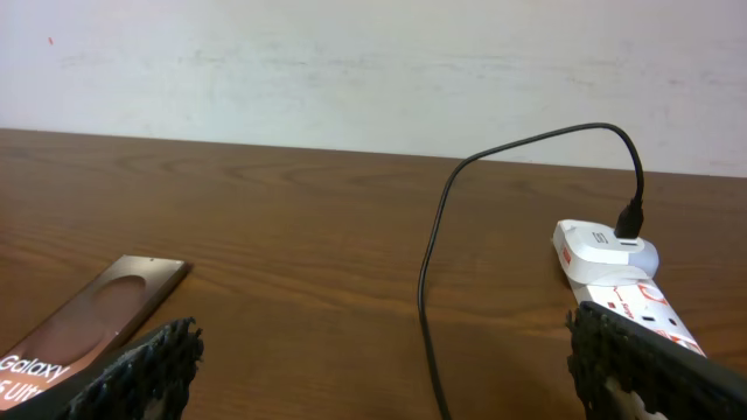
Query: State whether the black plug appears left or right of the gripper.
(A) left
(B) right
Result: (B) right
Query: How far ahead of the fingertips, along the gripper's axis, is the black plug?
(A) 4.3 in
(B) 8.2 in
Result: (B) 8.2 in
